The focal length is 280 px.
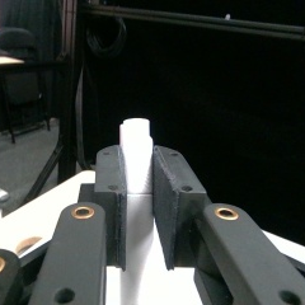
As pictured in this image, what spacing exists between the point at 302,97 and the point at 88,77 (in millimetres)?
929

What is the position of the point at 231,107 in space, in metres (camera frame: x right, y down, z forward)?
(0.318, -0.185, 1.186)

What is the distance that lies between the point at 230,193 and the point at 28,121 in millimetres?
1864

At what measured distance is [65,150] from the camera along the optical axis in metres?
1.412

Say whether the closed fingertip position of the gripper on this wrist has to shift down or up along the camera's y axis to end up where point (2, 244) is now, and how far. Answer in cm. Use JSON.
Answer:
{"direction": "down", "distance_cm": 12.6}

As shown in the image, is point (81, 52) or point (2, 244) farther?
point (81, 52)

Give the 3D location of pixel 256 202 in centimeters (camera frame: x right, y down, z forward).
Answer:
(43.5, 21.5, 125.2)

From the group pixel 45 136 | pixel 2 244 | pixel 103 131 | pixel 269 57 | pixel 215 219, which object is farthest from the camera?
pixel 45 136

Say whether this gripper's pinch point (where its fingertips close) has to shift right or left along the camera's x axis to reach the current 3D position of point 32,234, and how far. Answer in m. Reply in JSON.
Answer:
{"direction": "left", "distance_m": 0.178}

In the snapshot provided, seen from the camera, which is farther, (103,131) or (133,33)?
(103,131)

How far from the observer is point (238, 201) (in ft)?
4.198

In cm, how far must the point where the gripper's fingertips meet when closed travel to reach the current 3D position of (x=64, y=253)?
6.1

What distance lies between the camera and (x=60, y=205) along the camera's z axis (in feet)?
1.567

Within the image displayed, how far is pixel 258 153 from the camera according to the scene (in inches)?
47.10

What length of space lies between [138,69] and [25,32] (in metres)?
1.337

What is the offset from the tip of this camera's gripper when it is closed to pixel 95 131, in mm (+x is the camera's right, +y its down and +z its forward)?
(-299, -120, 1338)

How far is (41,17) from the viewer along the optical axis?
7.716 ft

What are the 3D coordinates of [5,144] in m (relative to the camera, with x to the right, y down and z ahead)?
(-1.167, -0.066, 2.050)

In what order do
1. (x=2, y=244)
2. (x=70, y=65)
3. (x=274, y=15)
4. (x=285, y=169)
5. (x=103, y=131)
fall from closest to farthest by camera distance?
(x=2, y=244)
(x=274, y=15)
(x=285, y=169)
(x=70, y=65)
(x=103, y=131)

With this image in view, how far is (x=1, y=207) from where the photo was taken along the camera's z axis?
1.389 metres

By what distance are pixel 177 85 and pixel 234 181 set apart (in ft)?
1.593

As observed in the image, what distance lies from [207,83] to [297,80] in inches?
12.54

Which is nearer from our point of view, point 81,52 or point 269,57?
point 269,57

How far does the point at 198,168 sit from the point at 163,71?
466 millimetres

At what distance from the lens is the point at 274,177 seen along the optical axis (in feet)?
3.920

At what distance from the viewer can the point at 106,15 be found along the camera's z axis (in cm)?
119.4

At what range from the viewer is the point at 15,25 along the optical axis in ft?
6.988
